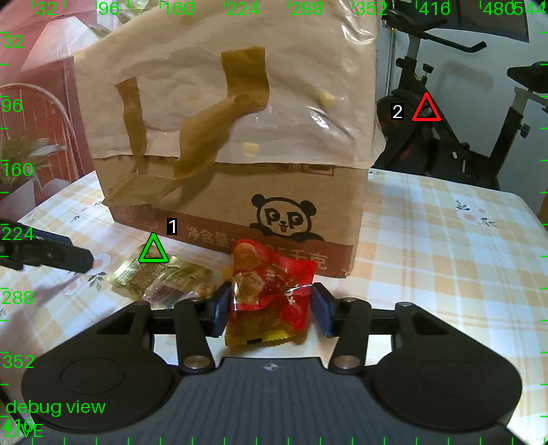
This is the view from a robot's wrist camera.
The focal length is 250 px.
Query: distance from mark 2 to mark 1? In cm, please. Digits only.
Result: 116.7
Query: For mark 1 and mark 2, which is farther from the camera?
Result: mark 2
